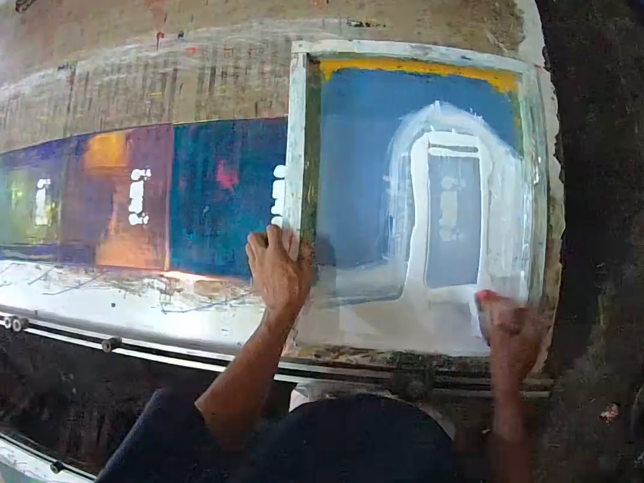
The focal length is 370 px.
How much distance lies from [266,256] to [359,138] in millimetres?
258

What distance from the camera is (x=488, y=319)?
1.730 ft

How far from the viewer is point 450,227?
61.1cm

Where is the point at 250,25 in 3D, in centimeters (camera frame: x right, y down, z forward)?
(-12.0, -43.7, 64.1)

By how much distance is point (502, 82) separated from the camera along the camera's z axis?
0.600 m

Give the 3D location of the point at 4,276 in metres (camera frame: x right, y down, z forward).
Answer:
(-0.803, 0.067, 0.682)

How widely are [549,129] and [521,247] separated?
0.793 feet

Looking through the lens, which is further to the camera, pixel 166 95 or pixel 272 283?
pixel 166 95

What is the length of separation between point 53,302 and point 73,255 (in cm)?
12.4

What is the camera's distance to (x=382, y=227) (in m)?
0.624

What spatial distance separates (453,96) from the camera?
613 millimetres

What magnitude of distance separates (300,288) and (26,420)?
1.613m

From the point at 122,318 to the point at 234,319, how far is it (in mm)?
240

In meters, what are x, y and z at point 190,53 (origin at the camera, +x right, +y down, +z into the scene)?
(-0.248, -0.393, 0.651)

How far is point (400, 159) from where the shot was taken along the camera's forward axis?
2.030ft

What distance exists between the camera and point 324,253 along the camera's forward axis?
0.632 meters

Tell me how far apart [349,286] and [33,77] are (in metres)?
0.941

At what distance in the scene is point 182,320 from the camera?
642 millimetres

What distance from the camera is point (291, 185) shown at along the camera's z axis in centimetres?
59.7
